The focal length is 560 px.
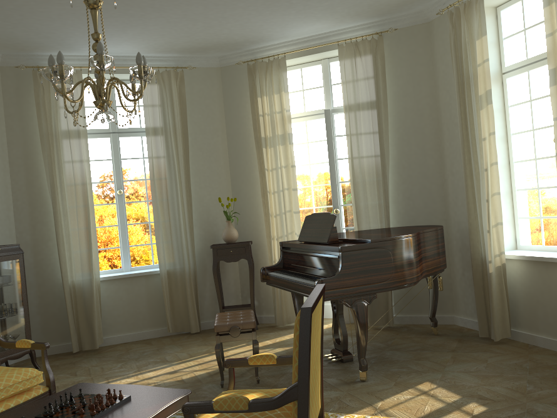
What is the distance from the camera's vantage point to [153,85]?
7.08 m

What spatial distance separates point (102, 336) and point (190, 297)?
1.15 meters

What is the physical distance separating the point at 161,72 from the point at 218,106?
0.87 meters

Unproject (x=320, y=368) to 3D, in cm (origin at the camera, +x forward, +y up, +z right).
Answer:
(295, -85, 22)

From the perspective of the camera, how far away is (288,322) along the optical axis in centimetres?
714

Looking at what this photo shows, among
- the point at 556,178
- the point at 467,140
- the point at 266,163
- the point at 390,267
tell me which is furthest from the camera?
the point at 266,163

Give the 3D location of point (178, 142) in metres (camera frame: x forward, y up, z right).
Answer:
(7.16, 0.85, -1.29)

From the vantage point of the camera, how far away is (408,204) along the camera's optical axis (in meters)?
6.55

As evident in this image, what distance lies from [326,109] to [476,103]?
2.25m

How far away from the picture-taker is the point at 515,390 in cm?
412

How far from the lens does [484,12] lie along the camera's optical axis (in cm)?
528

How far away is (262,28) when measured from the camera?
21.1ft

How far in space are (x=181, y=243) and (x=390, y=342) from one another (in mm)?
2901

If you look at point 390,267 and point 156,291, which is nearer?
point 390,267

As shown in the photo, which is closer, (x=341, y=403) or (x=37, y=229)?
(x=341, y=403)

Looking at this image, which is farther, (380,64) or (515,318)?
(380,64)

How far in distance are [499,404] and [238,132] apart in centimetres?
482

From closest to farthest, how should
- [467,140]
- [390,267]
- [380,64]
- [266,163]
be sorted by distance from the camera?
1. [390,267]
2. [467,140]
3. [380,64]
4. [266,163]

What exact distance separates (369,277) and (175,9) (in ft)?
10.8

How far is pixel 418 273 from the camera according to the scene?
4941 mm

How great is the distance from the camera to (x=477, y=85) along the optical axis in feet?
17.8

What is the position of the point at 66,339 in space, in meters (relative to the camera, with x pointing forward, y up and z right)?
(6.82, -1.60, -2.59)

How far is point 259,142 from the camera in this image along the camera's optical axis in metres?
7.20
